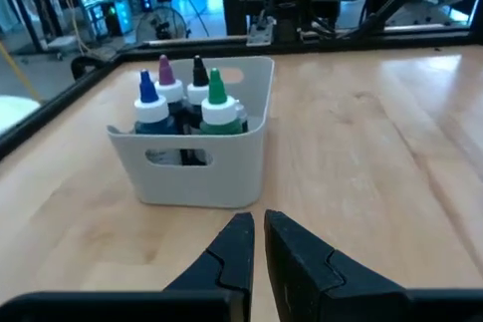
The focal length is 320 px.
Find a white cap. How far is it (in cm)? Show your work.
Pixel: (219, 114)
Endpoints: (202, 113), (235, 109)
Apparent span = sqrt((235 - 202)^2 + (113 - 109)^2) = 33 px
True span ≈ 2.6 cm
Depth = focal length * true span / apparent span = 320 * 2.6 / 33 = 25.2 cm
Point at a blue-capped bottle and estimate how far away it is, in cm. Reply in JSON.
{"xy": [155, 121], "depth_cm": 26.7}
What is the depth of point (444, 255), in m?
0.23
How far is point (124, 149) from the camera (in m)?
0.27
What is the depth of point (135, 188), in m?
0.30
